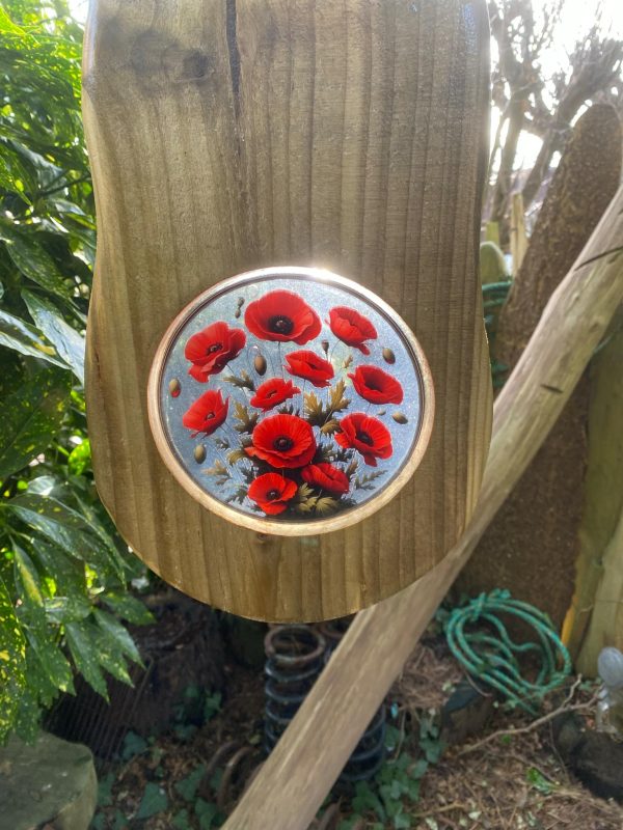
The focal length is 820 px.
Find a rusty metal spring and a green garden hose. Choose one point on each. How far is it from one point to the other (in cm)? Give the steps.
Rusty metal spring: at (297, 682), depth ≈ 175.9 cm
Green garden hose: at (503, 652), depth ≈ 187.9 cm
Gap in the image plane ≈ 46.8 cm
Depth gap = 187.9 − 175.9 = 12.0 cm
Distance = √(gap in the image plane² + depth gap²) = √(46.8² + 12.0²) = 48.3 cm
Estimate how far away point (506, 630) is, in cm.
193.2
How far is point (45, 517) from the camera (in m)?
1.005
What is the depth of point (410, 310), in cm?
85.9
